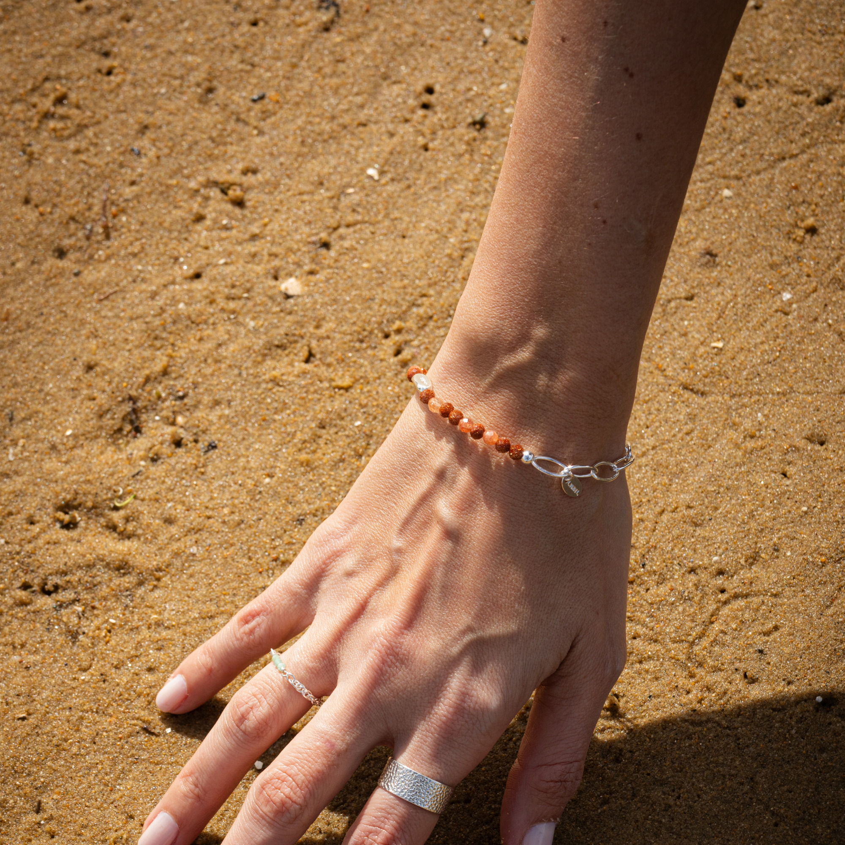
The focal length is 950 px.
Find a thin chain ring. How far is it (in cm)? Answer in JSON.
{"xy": [291, 678], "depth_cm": 25.4}
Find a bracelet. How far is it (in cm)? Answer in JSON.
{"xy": [515, 448], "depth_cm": 24.4}
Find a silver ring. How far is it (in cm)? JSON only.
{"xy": [415, 786], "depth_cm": 23.7}
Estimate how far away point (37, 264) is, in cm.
35.1
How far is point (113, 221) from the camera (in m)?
0.356
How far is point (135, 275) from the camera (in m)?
0.347
